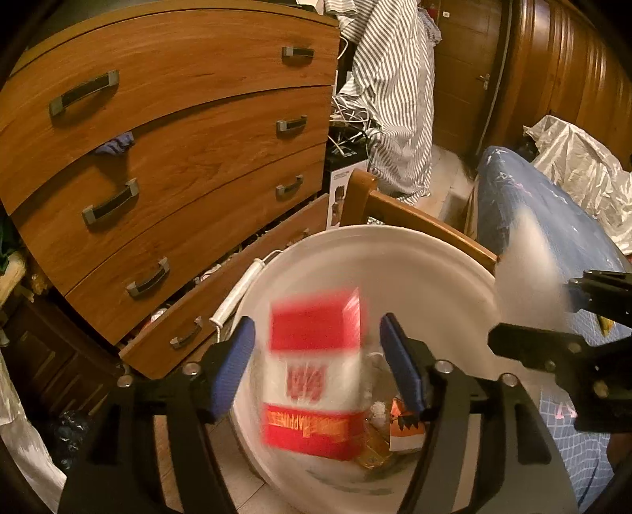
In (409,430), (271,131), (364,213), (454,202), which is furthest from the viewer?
(454,202)

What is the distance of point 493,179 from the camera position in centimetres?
55.5

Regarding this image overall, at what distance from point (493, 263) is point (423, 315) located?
102 millimetres

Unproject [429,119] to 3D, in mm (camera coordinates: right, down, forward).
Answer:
(685, -882, 1188)

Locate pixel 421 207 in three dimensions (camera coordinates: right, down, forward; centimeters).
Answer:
(56.2, -30.3, 121.2)

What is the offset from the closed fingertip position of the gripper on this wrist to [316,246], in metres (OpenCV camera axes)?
(-0.001, -0.049, 0.069)

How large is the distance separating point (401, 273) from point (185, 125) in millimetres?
379

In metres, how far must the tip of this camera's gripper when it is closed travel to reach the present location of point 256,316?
0.05

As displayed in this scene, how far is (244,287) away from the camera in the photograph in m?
0.16

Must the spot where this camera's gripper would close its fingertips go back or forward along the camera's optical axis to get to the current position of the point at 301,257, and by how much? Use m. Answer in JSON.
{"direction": "forward", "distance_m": 0.062}

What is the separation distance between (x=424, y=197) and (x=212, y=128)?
49.23 inches

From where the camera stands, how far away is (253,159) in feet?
1.55

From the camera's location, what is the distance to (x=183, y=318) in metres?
0.49

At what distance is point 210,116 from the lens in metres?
0.33

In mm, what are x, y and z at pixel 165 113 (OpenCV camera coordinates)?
(-225, -221, 254)

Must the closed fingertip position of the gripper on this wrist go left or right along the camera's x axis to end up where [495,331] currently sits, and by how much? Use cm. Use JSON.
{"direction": "right", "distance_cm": 8.4}

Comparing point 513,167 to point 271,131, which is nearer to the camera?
point 271,131

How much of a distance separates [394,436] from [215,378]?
231 mm

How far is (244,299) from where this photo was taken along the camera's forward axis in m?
0.15

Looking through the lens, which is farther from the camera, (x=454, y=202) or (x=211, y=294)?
(x=454, y=202)

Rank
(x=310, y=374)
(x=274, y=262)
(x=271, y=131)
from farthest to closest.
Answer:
(x=271, y=131) → (x=274, y=262) → (x=310, y=374)

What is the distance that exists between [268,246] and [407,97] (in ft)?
3.08

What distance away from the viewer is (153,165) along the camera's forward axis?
0.29m

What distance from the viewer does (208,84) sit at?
0.918 ft

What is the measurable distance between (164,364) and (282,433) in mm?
553

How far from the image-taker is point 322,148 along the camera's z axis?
2.155ft

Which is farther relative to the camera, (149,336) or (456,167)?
(456,167)
